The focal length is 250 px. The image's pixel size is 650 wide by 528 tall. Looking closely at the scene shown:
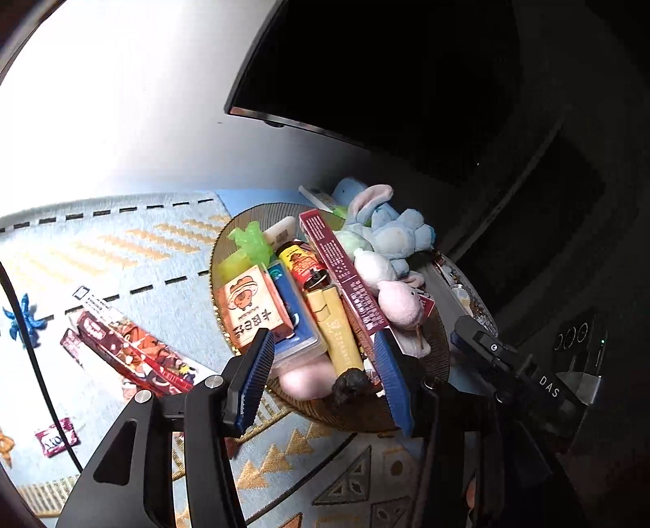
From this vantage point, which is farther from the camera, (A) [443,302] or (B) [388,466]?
(A) [443,302]

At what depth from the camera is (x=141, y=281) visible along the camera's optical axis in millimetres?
206

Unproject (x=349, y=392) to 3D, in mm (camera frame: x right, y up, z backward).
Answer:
(21, -95, -178)

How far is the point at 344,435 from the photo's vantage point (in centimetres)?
20.1

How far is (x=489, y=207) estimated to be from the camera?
1.225m

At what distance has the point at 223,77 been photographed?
232 millimetres

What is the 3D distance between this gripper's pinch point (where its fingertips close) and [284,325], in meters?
0.037

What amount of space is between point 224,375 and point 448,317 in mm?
316

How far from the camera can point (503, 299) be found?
165.6 centimetres

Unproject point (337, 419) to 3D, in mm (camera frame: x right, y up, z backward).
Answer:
(11, -103, -152)

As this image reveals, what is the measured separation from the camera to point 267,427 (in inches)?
7.01

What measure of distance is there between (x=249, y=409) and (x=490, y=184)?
1.567 meters

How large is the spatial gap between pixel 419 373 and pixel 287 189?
1.472 ft

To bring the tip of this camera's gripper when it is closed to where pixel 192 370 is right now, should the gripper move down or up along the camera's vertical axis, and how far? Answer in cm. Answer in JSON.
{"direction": "down", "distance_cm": 4.3}

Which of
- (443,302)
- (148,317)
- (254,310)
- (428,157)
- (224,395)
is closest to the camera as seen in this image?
(224,395)

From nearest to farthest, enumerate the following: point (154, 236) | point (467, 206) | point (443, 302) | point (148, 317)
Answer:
1. point (148, 317)
2. point (154, 236)
3. point (443, 302)
4. point (467, 206)

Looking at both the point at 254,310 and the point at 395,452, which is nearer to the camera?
the point at 254,310

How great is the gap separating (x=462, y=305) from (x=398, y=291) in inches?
7.45

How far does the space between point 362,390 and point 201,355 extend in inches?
5.53

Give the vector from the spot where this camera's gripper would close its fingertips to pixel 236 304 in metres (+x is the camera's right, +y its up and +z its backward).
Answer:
(-0.061, 0.011, -0.040)

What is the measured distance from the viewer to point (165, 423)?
62 mm

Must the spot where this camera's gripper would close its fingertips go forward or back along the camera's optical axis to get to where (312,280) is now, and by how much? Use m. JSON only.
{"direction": "forward", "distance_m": 0.065}

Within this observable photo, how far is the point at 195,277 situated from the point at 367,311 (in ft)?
0.599

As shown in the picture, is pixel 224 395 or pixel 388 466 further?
pixel 388 466

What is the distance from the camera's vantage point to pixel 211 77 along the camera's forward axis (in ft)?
0.727

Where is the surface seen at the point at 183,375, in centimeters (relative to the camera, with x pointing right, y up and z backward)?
(-10.7, -8.0, -15.8)

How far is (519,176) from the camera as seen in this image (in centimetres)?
101.0
